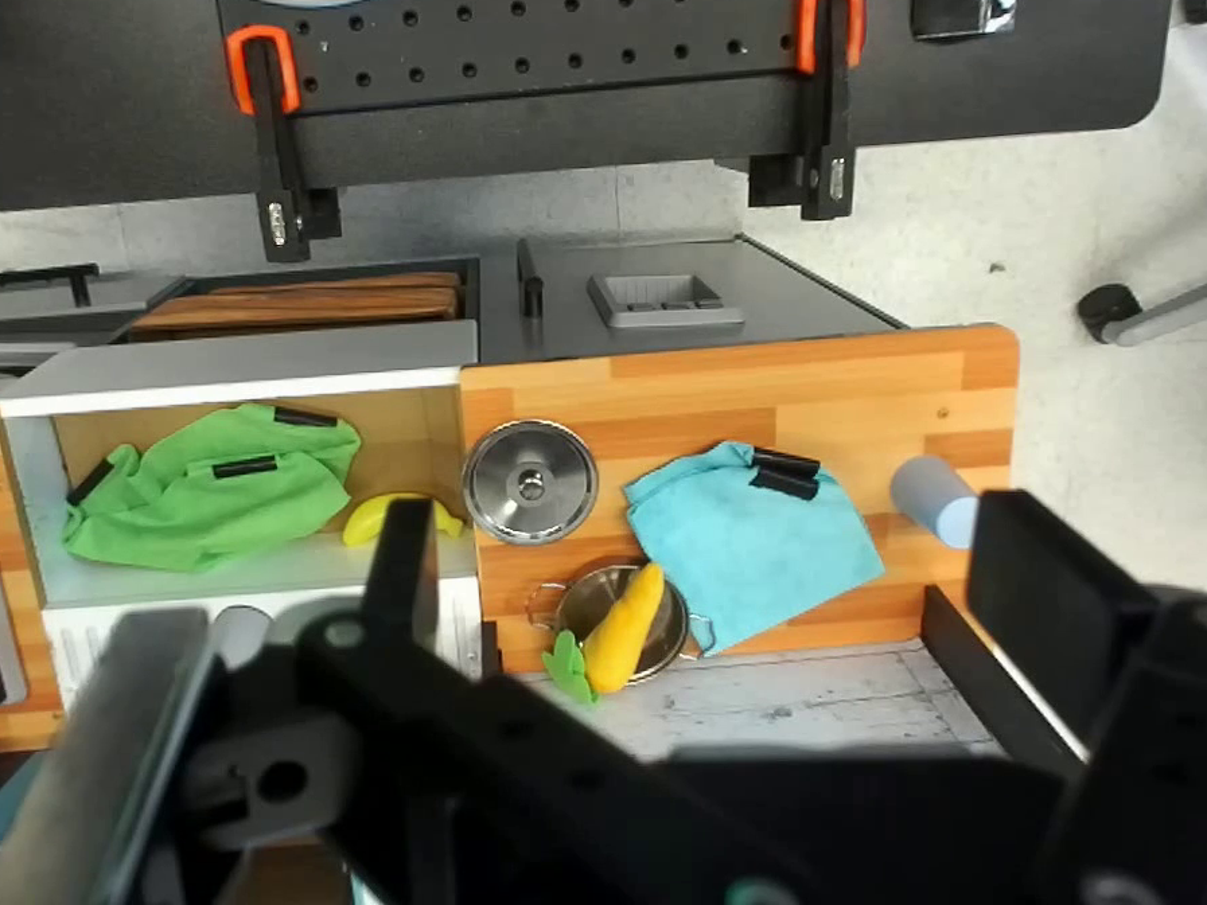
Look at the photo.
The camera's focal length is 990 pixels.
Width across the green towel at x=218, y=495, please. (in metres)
~0.116 m
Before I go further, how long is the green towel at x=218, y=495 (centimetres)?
~25.3 cm
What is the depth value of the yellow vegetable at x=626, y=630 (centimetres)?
~72.1 cm
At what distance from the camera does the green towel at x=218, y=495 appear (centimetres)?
~80.7 cm
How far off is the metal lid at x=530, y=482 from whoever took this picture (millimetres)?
~737 mm
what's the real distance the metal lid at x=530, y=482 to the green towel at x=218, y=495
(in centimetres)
~26.6 cm
